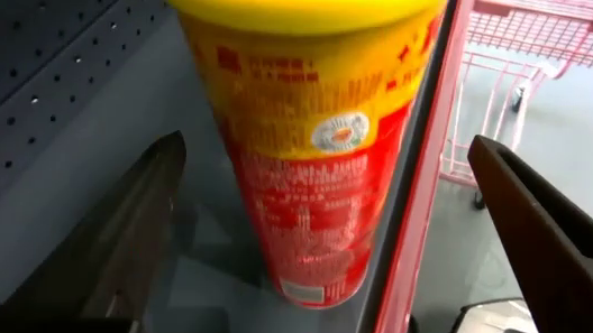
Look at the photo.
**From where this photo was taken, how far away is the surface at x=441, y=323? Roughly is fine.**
approximately 1129 mm

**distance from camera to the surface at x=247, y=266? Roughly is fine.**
approximately 253 mm

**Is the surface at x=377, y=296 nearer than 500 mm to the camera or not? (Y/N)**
Y

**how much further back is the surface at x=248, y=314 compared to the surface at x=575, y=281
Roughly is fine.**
approximately 157 mm

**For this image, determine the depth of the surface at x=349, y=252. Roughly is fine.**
approximately 159 mm

